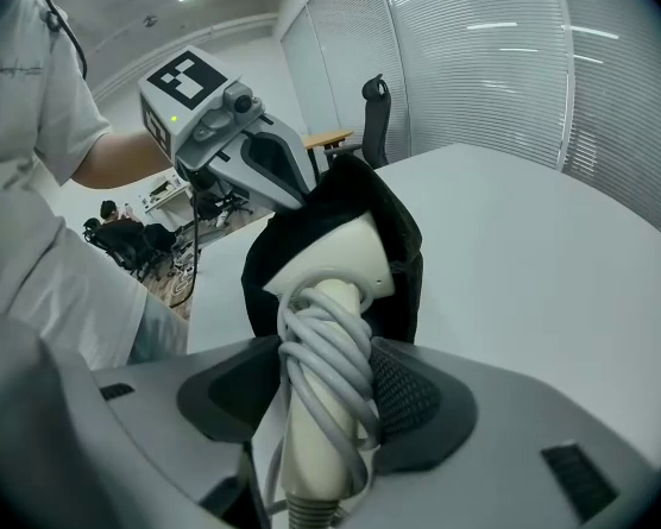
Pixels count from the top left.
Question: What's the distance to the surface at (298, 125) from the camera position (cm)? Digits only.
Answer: 242.2

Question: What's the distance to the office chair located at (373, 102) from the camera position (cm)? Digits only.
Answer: 97.1

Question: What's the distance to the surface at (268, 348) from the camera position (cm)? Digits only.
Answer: 8.5

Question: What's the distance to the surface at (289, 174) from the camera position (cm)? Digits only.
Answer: 17.0

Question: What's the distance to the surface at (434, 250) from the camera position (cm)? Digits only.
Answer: 22.4

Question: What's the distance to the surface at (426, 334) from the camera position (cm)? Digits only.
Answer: 15.7

